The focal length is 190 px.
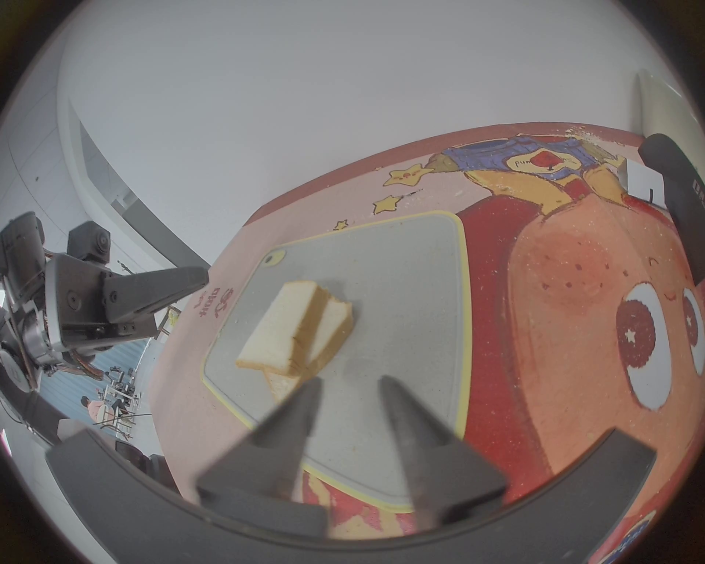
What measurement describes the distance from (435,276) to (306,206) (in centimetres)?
28.3

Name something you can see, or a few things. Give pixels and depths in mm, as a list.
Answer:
- cutting board [410,293]: 119 mm
- bread [283,334]: 115 mm

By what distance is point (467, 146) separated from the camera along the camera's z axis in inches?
8.40

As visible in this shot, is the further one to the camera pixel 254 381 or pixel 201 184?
pixel 201 184

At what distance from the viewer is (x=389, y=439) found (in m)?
0.075

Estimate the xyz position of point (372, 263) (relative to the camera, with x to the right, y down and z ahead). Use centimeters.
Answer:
(1.6, -1.5, 15.3)

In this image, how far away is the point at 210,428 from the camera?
12.6cm

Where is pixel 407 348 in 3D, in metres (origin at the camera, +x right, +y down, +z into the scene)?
(0.030, 0.036, 0.099)

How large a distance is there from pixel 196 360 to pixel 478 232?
350 millimetres

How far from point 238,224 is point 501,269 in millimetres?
807

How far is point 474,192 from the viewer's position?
5.92 inches

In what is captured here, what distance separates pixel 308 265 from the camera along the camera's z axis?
0.197 meters

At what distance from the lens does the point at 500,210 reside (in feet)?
0.410

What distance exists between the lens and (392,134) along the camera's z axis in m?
0.306

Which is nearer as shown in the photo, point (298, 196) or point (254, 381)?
point (254, 381)

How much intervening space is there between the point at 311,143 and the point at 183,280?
40.7 cm

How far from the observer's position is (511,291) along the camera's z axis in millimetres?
90

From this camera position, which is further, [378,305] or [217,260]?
[217,260]
